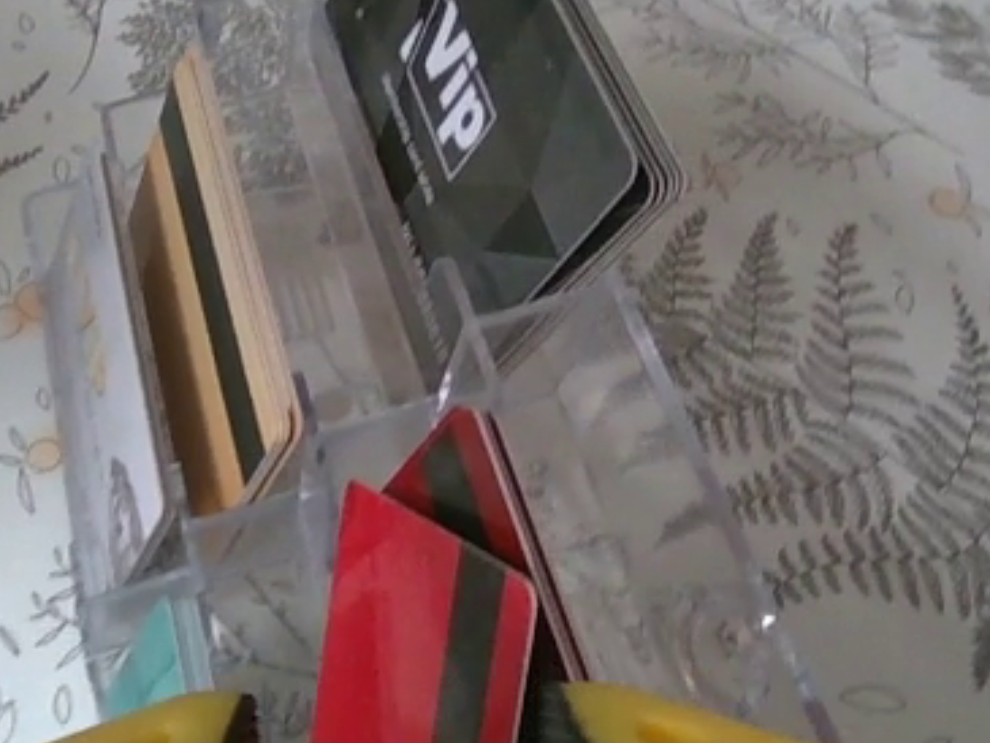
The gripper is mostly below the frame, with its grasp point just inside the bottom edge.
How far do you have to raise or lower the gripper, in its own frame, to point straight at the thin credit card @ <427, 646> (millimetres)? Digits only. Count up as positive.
-22
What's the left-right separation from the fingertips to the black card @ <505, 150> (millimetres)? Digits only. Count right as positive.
17
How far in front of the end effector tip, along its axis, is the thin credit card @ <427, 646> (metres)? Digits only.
0.036
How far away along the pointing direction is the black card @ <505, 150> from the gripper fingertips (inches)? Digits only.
3.3
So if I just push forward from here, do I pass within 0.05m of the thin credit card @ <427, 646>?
Yes.
